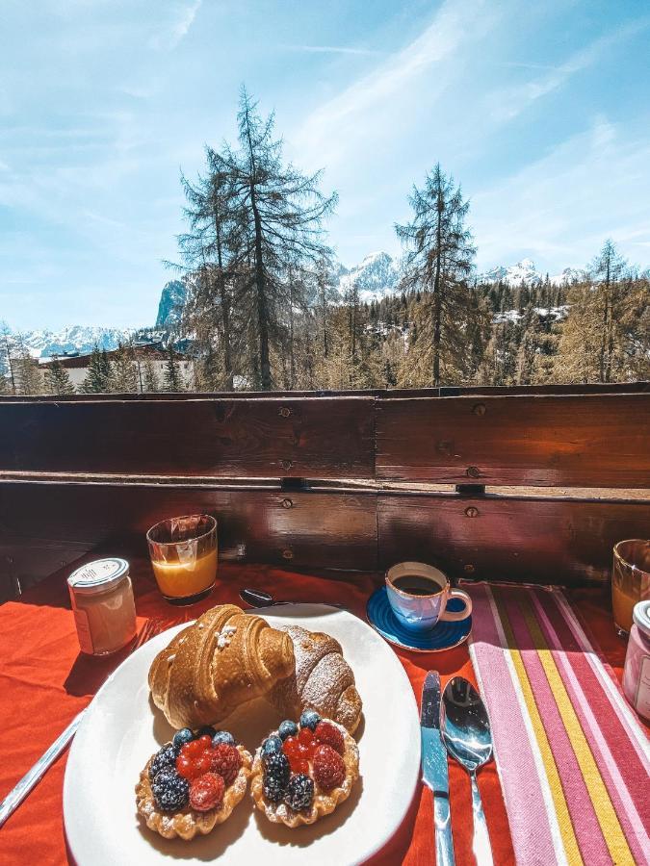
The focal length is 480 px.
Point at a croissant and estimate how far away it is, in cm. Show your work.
Pixel: (219, 666)
Endpoints: (153, 700), (284, 633)
Size in pixels = sqrt((284 - 153)^2 + (700 - 633)^2) = 147 px
Physical size ≈ 11.8 cm
Depth = focal length * physical size / size in pixels = 480 * 11.8 / 147 = 38.5 cm
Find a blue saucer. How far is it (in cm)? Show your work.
Pixel: (413, 638)
Endpoints: (366, 615), (467, 637)
Size in pixels = sqrt((467 - 366)^2 + (637 - 615)^2) = 103 px
Physical size ≈ 10.3 cm
Depth = focal length * physical size / size in pixels = 480 * 10.3 / 103 = 48.0 cm
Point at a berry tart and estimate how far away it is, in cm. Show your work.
Pixel: (193, 782)
Endpoints: (146, 825), (236, 744)
Size in pixels = sqrt((236 - 146)^2 + (825 - 744)^2) = 121 px
Physical size ≈ 8.2 cm
Depth = focal length * physical size / size in pixels = 480 * 8.2 / 121 = 32.5 cm
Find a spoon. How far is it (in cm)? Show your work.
Pixel: (272, 602)
Endpoints: (239, 596), (346, 608)
Size in pixels = sqrt((346 - 239)^2 + (608 - 596)^2) = 108 px
Physical size ≈ 11.9 cm
Depth = focal length * physical size / size in pixels = 480 * 11.9 / 108 = 52.9 cm
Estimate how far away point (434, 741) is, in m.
0.362
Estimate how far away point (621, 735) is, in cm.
36.2
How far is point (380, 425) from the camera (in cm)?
58.1
